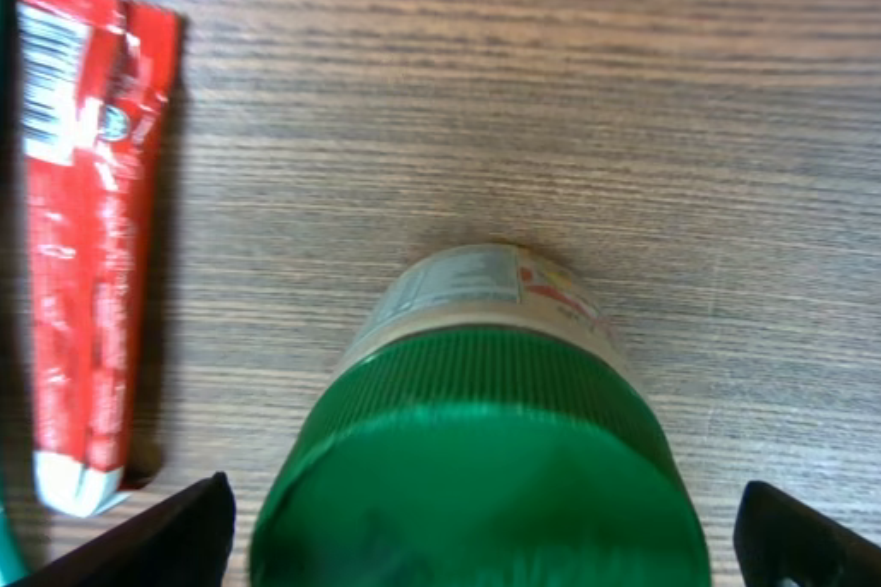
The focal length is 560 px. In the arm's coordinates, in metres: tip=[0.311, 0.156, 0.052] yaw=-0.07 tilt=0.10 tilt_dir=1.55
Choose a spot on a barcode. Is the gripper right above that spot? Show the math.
Barcode: at (53, 35)
Spot straight below the gripper: (485, 355)
Gap right in the picture: about -0.098 m
Gap up in the picture: about 0.081 m
Picture right, in the arm's axes = (cos(yaw), sin(yaw)) = (cos(-0.07), sin(-0.07)) = (0.998, -0.070)
Picture up, in the arm's axes = (-sin(yaw), cos(yaw)) = (0.070, 0.998)
Move = gap right * picture right + gap up * picture up = -0.098 * (0.998, -0.070) + 0.081 * (0.070, 0.998) = (-0.092, 0.088) m
Goal = tip + move = (0.311, 0.156) + (-0.092, 0.088) = (0.219, 0.244) m
Length of the move = sqrt((-0.092)^2 + 0.088^2) = 0.127 m
Lined up (within 0.02 m)? 0.127 >= 0.02, so no
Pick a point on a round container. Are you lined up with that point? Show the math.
Round container: at (479, 495)
Spot straight below the gripper: (485, 355)
Gap right in the picture: about 0.001 m
Gap up in the picture: about 0.020 m (as if seen from straight overhead; perspective puts the point's pixel below the landing spot)
Picture right, in the arm's axes = (cos(yaw), sin(yaw)) = (cos(-0.07), sin(-0.07)) = (0.998, -0.070)
Picture up, in the arm's axes = (-sin(yaw), cos(yaw)) = (0.070, 0.998)
Move = gap right * picture right + gap up * picture up = 0.001 * (0.998, -0.070) + 0.020 * (0.070, 0.998) = (0.002, 0.020) m
Goal = tip + move = (0.311, 0.156) + (0.002, 0.020) = (0.313, 0.176) m
Length of the move = sqrt(0.002^2 + 0.020^2) = 0.02010 m
Lined up (within 0.02 m)? 0.02010 >= 0.02, so no
